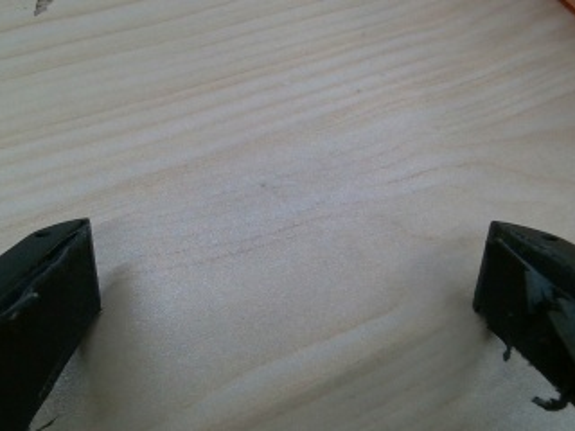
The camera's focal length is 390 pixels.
Distance from camera: which is greater, point column 220, row 144 or point column 507, row 376?
(A) point column 220, row 144
(B) point column 507, row 376
A
I need to know: is point column 256, row 173 over 9 centimeters from the camera?
(A) No
(B) Yes
B
I'd like the distance from the camera to point column 369, row 342.
(A) 2 centimeters
(B) 4 centimeters
(C) 6 centimeters
(D) 11 centimeters
D
